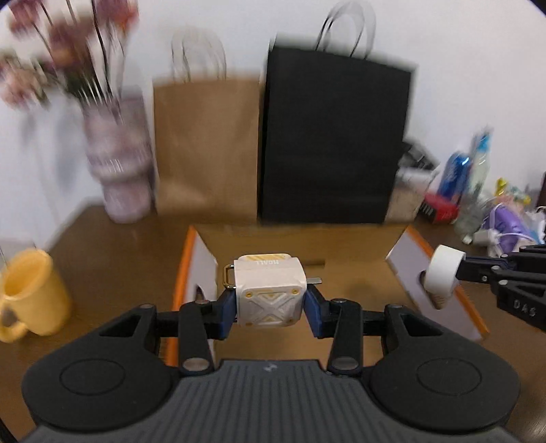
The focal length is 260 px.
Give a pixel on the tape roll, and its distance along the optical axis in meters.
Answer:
(442, 273), 0.172 meters

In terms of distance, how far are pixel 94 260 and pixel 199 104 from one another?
330 millimetres

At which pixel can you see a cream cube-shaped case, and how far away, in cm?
(269, 293), 13.6 cm

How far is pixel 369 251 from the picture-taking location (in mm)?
392

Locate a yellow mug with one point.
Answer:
(31,296)

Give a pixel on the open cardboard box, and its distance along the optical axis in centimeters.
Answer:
(403,235), 37.4 centimeters

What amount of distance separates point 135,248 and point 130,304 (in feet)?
0.406

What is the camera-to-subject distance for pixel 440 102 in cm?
46.6

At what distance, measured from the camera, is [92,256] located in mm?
360

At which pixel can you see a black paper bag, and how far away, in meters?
(334, 136), 0.404 meters

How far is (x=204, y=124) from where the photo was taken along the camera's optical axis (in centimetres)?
42.1

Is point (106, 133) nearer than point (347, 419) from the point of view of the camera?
No

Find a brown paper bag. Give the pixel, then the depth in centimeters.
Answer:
[205,143], 43.5 centimeters

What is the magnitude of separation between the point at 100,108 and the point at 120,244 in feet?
0.793

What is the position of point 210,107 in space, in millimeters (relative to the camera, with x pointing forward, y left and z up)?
(408, 110, 213)

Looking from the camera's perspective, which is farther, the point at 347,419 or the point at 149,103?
the point at 149,103

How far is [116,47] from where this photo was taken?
13.00 inches

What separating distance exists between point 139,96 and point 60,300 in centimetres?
35.9

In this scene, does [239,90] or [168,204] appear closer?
[239,90]

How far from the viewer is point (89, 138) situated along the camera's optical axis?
0.351m

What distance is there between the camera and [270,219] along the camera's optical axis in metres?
0.481

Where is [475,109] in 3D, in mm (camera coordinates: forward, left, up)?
(468, -551, 319)

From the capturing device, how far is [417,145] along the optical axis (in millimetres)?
503
